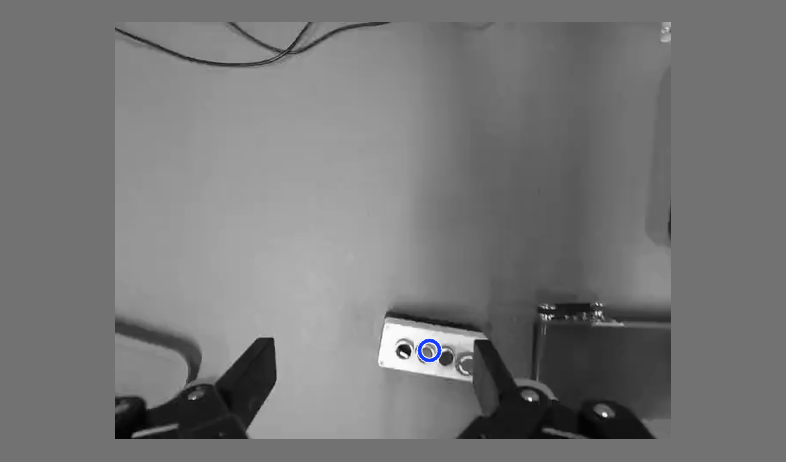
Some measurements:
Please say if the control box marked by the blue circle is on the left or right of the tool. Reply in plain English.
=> My answer: right.
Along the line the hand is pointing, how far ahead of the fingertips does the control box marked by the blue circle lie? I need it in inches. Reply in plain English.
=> Approx. 13.6 in.
